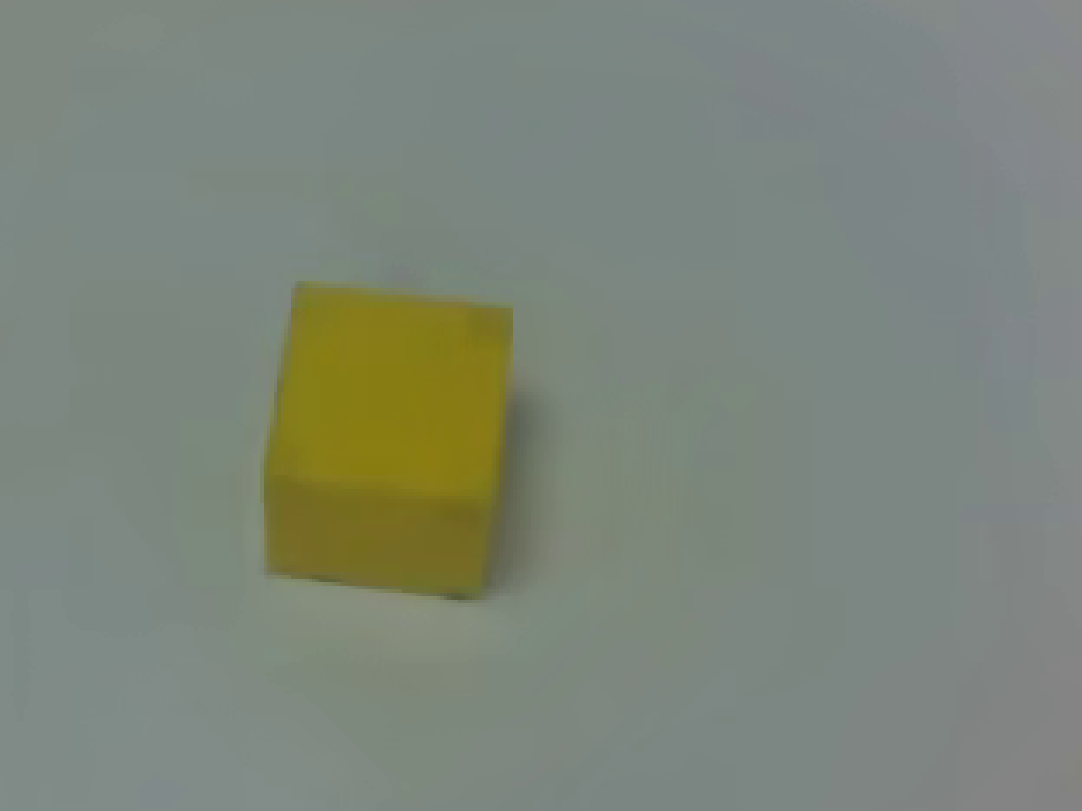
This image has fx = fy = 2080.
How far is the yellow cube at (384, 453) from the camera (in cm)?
37.9
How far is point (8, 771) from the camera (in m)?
0.366
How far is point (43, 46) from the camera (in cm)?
46.6
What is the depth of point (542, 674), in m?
0.375
